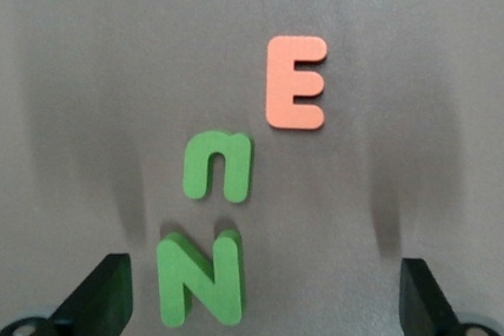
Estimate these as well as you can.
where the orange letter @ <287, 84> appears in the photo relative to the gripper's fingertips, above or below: above
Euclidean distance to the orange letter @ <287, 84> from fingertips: 7.1 cm
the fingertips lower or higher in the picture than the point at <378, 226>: lower
